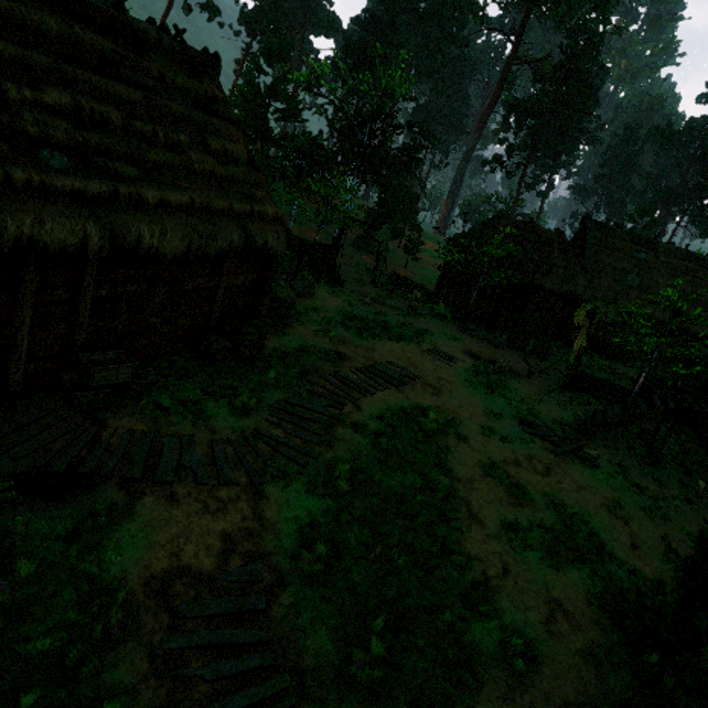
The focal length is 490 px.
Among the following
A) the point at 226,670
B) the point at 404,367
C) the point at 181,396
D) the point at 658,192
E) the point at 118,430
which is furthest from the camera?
the point at 658,192

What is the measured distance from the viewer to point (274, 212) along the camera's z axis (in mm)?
14515

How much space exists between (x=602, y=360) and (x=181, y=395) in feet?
80.6

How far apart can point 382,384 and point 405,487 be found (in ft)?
16.3

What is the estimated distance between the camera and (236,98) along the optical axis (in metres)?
38.0

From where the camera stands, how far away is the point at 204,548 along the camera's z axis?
7.84 meters

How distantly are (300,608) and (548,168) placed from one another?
2571 inches

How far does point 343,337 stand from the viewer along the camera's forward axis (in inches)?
714

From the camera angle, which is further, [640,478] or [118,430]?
[640,478]

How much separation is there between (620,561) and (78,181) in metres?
13.6

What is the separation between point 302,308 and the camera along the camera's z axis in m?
19.8

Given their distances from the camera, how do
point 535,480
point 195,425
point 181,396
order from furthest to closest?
point 535,480 > point 181,396 > point 195,425

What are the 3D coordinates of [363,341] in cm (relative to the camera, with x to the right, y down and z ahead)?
(37, -48, 1822)

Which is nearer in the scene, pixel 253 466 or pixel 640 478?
pixel 253 466

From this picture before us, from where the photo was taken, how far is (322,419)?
1212 cm

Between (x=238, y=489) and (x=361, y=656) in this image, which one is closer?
(x=361, y=656)

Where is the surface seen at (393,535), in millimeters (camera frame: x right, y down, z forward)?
(764, 3380, 9375)

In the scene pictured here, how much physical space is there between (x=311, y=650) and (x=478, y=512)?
500cm

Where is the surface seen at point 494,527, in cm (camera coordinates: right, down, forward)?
(302, 371, 1055)

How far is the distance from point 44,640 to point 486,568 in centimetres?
697

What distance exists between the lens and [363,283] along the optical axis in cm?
2885

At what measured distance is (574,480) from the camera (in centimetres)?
1322

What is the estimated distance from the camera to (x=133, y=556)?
7.22 m
